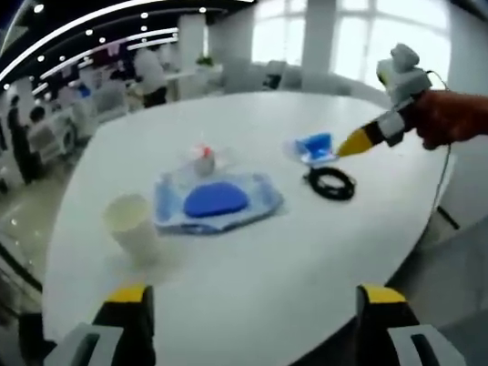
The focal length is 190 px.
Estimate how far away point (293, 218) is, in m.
0.317
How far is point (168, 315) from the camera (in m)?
0.192
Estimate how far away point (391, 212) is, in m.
0.340
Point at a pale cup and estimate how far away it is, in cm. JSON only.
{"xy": [131, 228], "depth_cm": 18.2}
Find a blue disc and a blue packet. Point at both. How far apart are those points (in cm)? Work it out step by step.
Blue disc: pixel (217, 199), depth ≈ 32.2 cm
Blue packet: pixel (312, 147), depth ≈ 46.8 cm
Offset across the image ≈ 26.0 cm
Depth offset = 46.8 − 32.2 = 14.6 cm
Straight-line distance = √(offset across the image² + depth offset²) = √(26.0² + 14.6²) = 29.8 cm
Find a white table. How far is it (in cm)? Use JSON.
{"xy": [254, 259], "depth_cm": 25.9}
